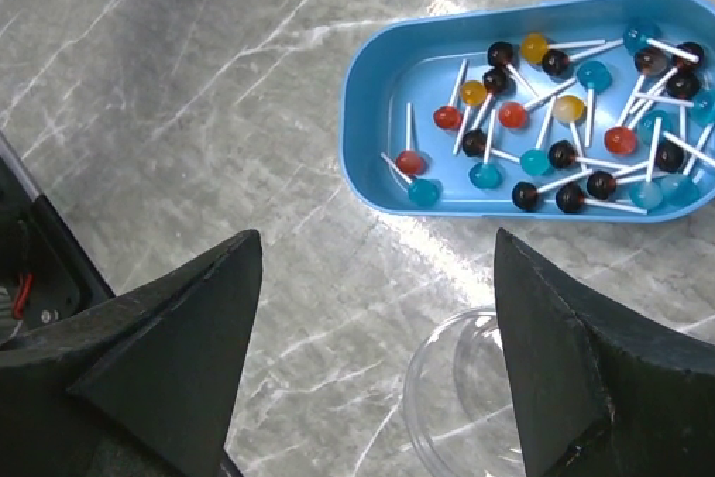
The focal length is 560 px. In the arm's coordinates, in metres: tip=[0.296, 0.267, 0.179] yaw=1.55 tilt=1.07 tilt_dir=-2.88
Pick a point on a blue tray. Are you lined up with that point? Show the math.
Blue tray: at (409, 62)
Where the gripper would land if it went straight down: (530, 247)
Error right in the picture ≈ -0.064 m
Error up in the picture ≈ 0.107 m
Picture right, in the arm's axes = (cos(yaw), sin(yaw)) = (cos(1.55), sin(1.55)) = (0.021, 1.000)
Picture up, in the arm's axes = (-sin(yaw), cos(yaw)) = (-1.000, 0.021)
Move = error right * picture right + error up * picture up = -0.064 * (0.021, 1.000) + 0.107 * (-1.000, 0.021) = (-0.108, -0.062) m
New position = tip + move = (0.296, 0.267) + (-0.108, -0.062) = (0.188, 0.205) m
Distance to move = sqrt((-0.108)^2 + (-0.062)^2) = 0.125 m
Lined up (within 0.02 m)? 0.125 >= 0.02, so no
